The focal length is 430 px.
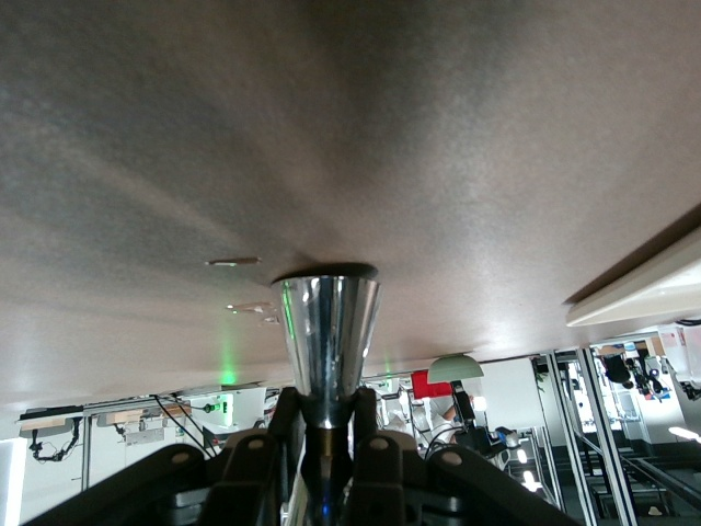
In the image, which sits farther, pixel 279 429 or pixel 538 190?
pixel 279 429

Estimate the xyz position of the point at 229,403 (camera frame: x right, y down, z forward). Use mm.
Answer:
(-312, 341, 1060)

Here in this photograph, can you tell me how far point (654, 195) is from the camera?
0.373 ft

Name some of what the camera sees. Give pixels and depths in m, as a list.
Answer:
- jigger (326, 330): 0.135 m

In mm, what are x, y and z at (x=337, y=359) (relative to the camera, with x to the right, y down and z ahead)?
(-5, 30, 138)

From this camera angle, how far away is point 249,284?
14.8 centimetres

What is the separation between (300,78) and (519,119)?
0.124 feet

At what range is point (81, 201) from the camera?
77 millimetres

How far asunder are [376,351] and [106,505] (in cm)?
43.0

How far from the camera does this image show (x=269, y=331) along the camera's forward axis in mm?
260

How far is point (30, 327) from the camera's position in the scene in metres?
0.168

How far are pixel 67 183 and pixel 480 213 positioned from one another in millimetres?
90

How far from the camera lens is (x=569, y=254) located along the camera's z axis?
167 mm

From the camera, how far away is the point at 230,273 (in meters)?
0.132

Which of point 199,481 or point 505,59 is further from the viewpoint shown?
point 199,481

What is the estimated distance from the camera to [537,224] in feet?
0.409

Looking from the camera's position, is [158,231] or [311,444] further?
[311,444]

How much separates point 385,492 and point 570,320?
264 mm
